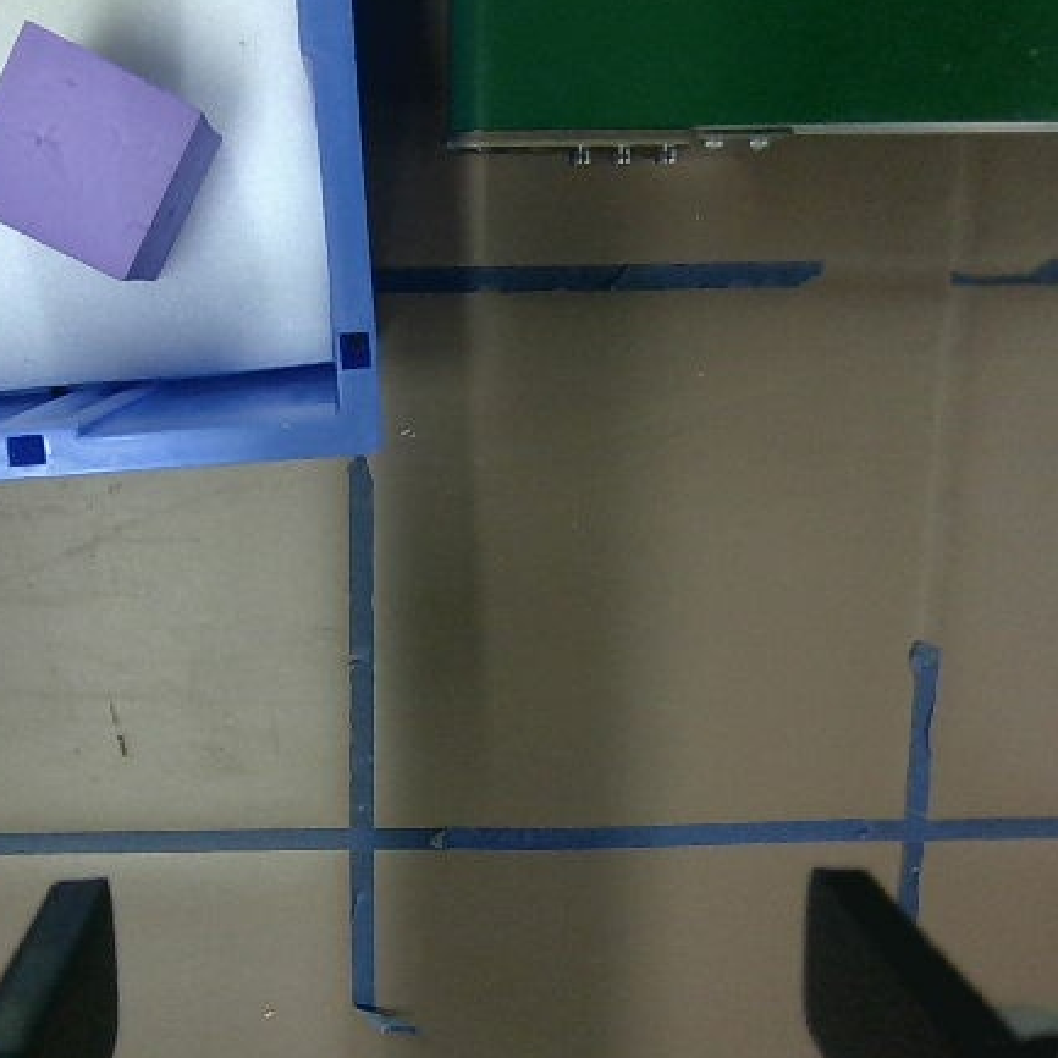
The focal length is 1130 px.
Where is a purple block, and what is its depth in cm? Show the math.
Pixel: (89, 157)
Edge pixels: (47, 242), (128, 72)
Span in pixels = √((128 − 47)² + (242 − 72)²) = 188 px
Real span ≈ 5.8 cm
Depth = focal length × real span / span in pixels = 1130 × 5.8 / 188 = 34.9 cm
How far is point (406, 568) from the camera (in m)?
0.470
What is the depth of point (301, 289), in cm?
41.7
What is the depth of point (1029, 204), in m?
0.443
